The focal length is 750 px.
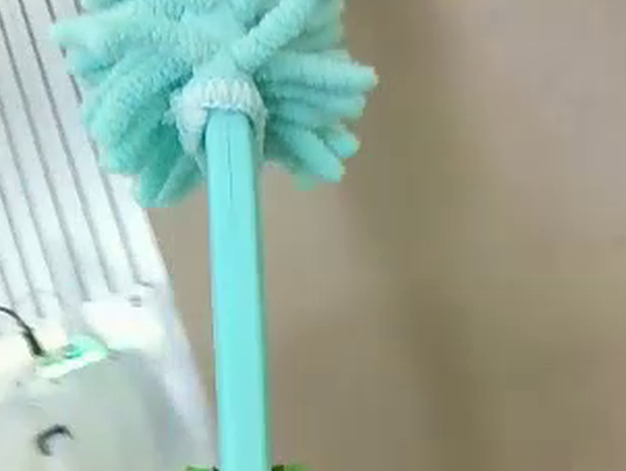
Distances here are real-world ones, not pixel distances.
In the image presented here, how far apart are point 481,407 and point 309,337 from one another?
118 mm

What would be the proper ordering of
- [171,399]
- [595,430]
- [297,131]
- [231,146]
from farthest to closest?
1. [171,399]
2. [595,430]
3. [297,131]
4. [231,146]

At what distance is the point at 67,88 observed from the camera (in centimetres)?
67.7

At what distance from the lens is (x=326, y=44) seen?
0.159m

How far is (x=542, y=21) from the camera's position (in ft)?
1.385

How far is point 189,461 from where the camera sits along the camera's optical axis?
2.124 feet

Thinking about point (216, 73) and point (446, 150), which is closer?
point (216, 73)

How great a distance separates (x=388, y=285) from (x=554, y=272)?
10.2 centimetres

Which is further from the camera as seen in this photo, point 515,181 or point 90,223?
point 90,223

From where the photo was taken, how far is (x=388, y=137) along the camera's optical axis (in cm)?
45.5

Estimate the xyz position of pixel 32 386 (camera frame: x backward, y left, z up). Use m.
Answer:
(-0.570, 0.228, -0.123)

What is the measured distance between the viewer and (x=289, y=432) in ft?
1.591

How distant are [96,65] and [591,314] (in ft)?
1.174

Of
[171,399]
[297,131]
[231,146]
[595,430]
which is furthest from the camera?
[171,399]

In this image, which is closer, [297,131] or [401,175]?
[297,131]

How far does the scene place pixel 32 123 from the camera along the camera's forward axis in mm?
688

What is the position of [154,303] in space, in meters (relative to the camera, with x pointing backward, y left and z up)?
(-0.656, 0.141, -0.061)

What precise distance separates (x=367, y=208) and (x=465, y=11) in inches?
5.32

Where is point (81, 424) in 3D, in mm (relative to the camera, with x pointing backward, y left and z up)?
(-546, 177, -146)

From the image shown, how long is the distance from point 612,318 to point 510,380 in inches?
2.87

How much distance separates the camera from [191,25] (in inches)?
5.61

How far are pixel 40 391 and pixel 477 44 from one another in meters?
0.418

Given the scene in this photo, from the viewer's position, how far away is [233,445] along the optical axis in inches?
4.93
